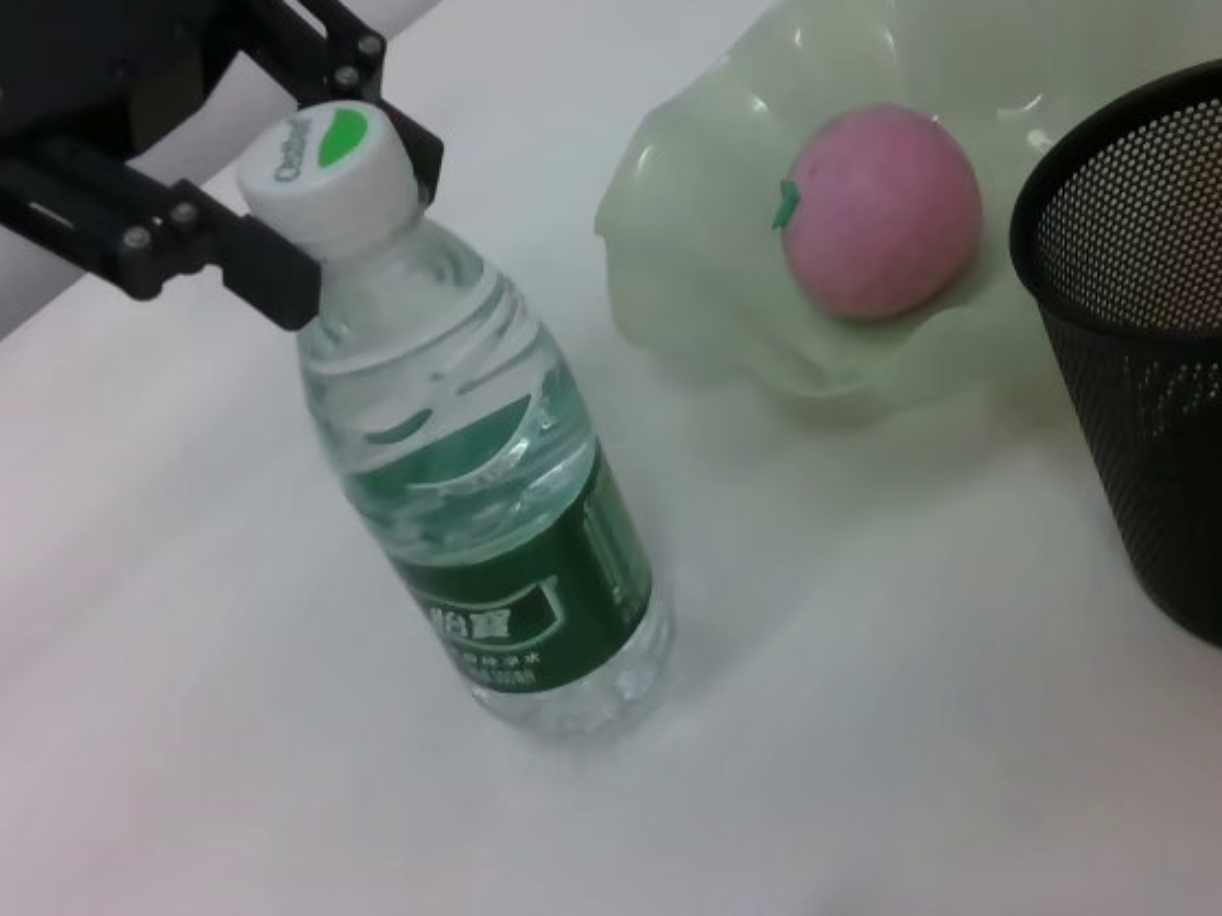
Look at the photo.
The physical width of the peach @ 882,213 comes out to 5.6 cm.
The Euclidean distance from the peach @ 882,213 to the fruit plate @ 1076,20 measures 11.3 cm.
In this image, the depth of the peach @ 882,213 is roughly 38.9 cm.
